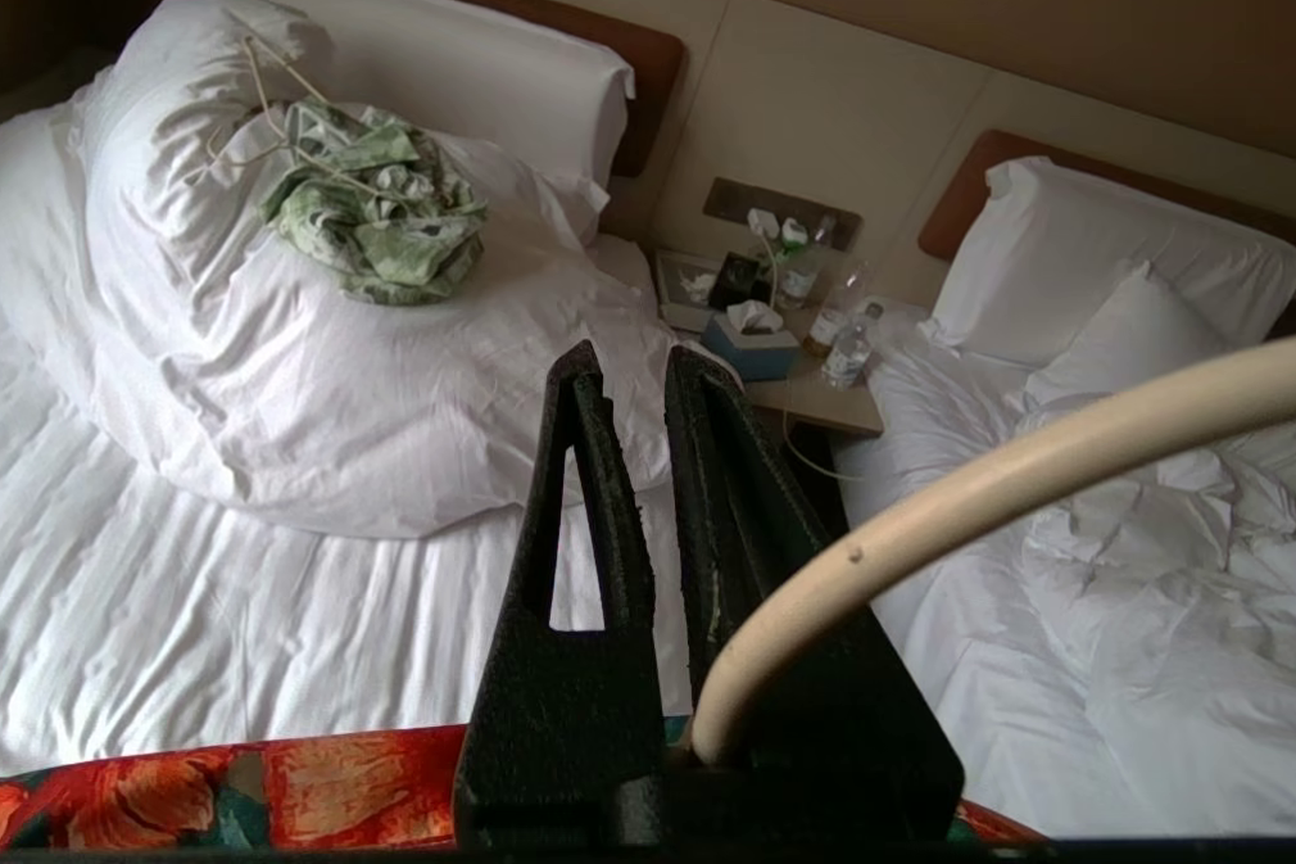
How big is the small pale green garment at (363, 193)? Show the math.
True size: about 28.3 cm
Opposite edges: (285, 126), (462, 279)
Size in the image = sqrt((462 - 285)^2 + (279 - 126)^2) = 234 px
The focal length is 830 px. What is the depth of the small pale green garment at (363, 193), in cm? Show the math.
Distance = focal length * true size / size in the image = 830 * 28.3 / 234 = 100.4 cm
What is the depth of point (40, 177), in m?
1.108
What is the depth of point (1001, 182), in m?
1.691
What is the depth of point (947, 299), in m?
1.821
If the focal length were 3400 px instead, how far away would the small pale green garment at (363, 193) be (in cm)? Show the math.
Distance = focal length * true size / size in the image = 3400 * 28.3 / 234 = 411.2 cm
